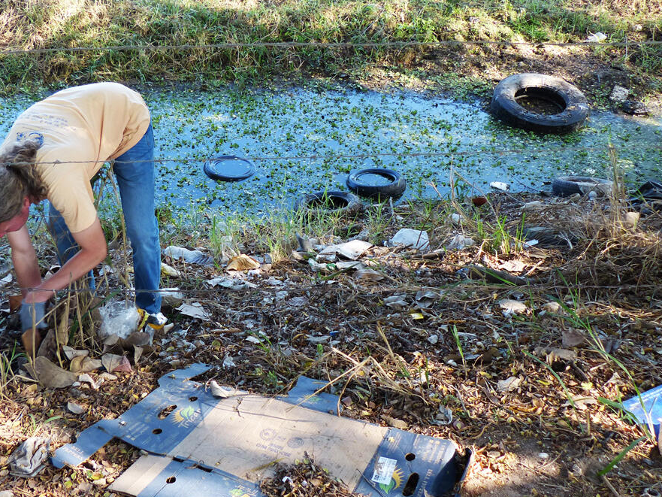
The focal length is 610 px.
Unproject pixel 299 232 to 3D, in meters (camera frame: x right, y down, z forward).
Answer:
(-0.19, -0.09, 3.67)

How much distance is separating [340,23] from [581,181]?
342cm

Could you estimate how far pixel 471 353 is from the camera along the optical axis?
2.49m

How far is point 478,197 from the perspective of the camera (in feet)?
13.5

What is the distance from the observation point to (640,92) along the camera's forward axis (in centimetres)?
657

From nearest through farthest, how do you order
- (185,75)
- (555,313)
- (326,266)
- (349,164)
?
(555,313), (326,266), (349,164), (185,75)

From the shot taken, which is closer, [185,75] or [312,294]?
[312,294]

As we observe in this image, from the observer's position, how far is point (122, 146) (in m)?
2.32

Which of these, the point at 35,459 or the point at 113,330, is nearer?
the point at 35,459

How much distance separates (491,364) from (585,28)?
20.1 ft

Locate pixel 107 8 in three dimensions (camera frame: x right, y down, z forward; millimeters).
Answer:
(-2457, -2643, 6543)

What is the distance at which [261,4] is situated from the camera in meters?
6.96

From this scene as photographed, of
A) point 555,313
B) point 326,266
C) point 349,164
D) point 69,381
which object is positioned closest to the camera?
point 69,381

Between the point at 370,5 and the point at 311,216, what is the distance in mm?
3776

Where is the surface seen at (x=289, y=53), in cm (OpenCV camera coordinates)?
(-45, -211, 661)

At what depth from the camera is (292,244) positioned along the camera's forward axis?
3.62m

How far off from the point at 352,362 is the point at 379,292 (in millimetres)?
594

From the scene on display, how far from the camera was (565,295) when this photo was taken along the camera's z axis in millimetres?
2876

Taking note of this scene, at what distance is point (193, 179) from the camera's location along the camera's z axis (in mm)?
4612

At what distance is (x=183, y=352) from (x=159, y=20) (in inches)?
200

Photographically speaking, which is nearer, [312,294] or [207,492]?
[207,492]

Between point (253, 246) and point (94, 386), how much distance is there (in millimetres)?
1571

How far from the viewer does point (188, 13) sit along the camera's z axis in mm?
6596
